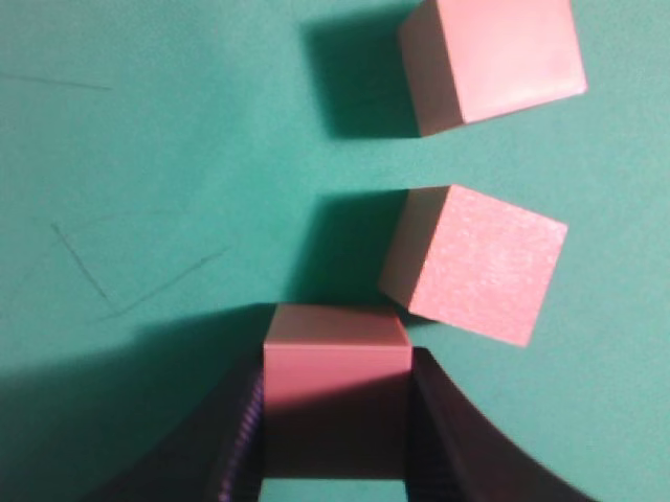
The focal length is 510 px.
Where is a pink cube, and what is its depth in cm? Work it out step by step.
Pixel: (471, 260)
Edges: (395, 235), (546, 287)
Apparent size = √((546 - 395)² + (287 - 235)²) = 160 px
True size ≈ 3.9 cm
Depth = focal length · true size / apparent size = 510 · 3.9 / 160 = 12.4 cm
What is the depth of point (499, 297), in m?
0.117
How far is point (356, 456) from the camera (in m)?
0.108
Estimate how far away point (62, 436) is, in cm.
13.3
